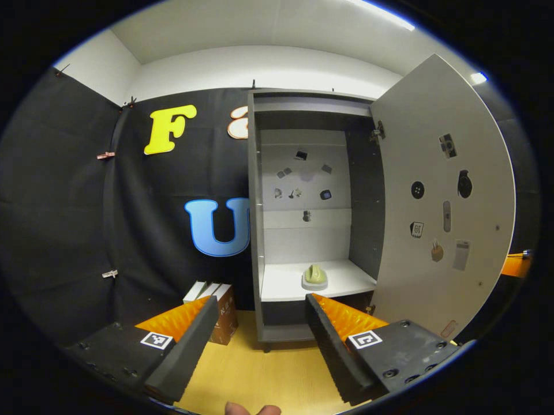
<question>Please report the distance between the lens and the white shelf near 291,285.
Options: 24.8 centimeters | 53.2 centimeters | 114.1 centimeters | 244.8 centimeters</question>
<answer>53.2 centimeters</answer>
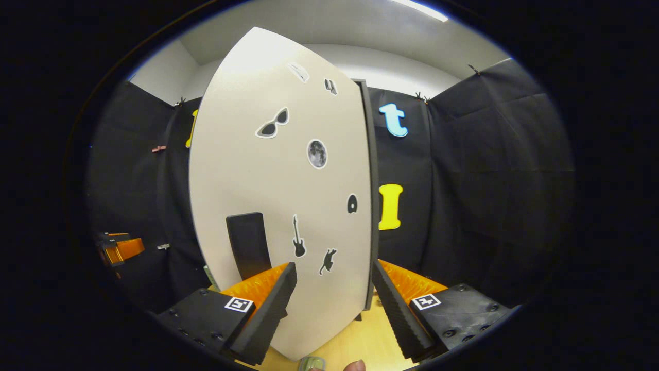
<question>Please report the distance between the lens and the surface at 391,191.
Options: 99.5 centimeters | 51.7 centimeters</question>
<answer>99.5 centimeters</answer>
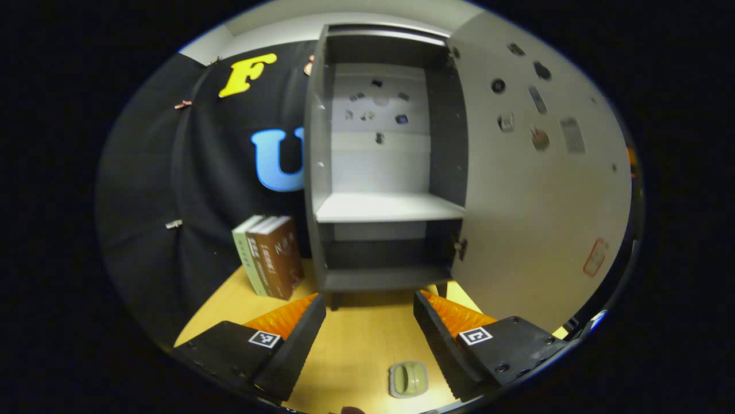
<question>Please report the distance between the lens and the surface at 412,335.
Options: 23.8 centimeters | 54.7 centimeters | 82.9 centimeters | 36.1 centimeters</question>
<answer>36.1 centimeters</answer>
